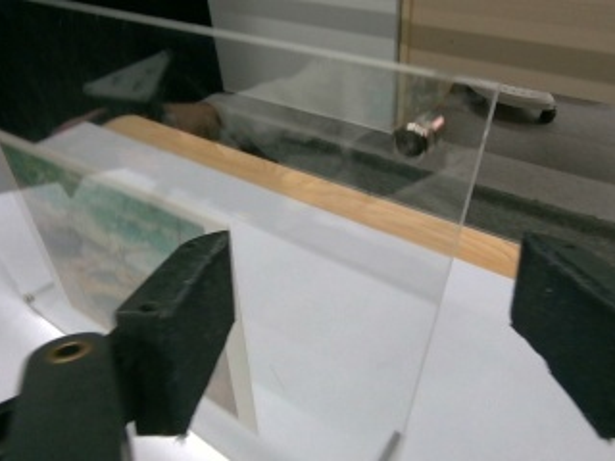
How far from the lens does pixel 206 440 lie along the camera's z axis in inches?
10.55

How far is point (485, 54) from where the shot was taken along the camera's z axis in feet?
3.876

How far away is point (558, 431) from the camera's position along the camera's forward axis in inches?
9.67

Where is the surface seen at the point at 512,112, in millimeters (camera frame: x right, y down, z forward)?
(851, -491, 1672)

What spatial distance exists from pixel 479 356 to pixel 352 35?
1272 mm

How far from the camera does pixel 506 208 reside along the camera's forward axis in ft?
4.267

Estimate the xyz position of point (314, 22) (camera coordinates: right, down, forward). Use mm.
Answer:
(24, -688, 1374)

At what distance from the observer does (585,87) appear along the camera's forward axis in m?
1.079

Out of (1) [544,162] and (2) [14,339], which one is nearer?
(2) [14,339]

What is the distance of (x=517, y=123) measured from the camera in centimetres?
160.7

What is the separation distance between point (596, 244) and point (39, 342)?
1336 mm

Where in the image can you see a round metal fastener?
(416,137)

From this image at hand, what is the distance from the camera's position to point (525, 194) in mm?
1314

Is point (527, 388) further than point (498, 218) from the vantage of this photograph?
No

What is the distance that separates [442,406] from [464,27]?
1198 mm

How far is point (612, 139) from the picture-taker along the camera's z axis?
1480mm

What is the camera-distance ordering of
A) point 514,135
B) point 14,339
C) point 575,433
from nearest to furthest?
point 575,433 < point 14,339 < point 514,135

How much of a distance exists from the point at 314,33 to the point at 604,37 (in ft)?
2.782
